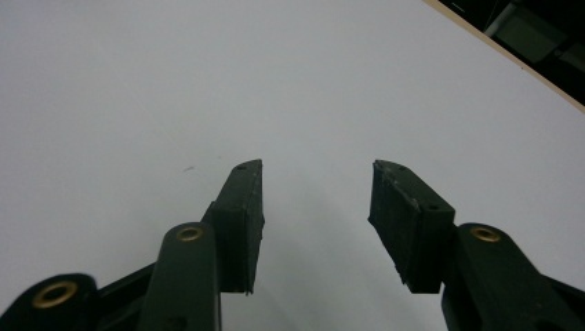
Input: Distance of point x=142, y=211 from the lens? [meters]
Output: 0.149 m
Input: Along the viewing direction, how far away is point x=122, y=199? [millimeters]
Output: 149 mm
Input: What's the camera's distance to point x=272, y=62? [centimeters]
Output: 23.7 cm
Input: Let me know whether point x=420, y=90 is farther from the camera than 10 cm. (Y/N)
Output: Y
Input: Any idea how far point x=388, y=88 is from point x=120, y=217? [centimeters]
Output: 22.2 cm
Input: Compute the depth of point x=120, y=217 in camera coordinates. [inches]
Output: 5.7 in
